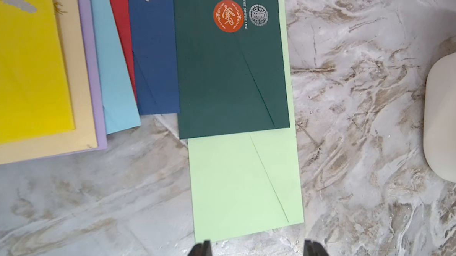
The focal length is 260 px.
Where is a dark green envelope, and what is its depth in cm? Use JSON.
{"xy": [226, 31], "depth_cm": 25.5}
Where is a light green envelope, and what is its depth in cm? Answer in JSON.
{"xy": [245, 185], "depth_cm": 25.3}
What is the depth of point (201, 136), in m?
0.244
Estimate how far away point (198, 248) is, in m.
0.088
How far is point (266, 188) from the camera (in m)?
0.258
